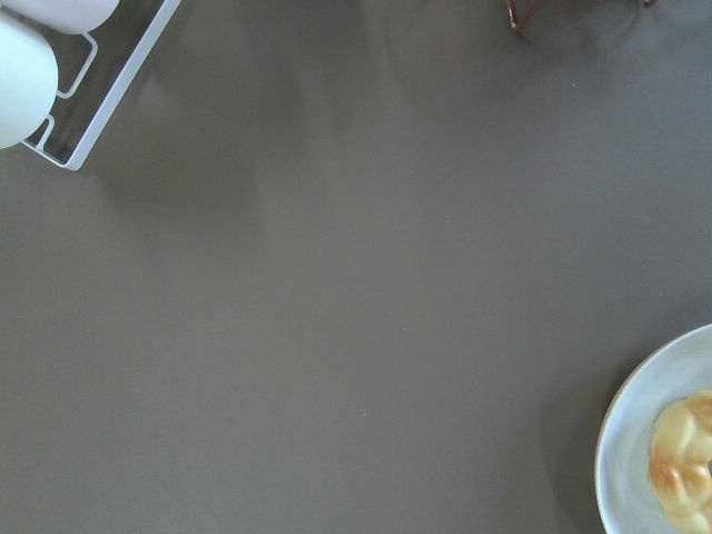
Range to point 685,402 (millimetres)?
332 mm
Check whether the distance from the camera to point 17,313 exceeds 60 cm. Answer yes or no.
no
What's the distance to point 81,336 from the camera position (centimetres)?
37.2 cm
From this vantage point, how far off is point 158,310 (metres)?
0.369 m
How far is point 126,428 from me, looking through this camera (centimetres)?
36.9 cm
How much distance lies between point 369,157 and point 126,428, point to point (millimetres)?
259 mm
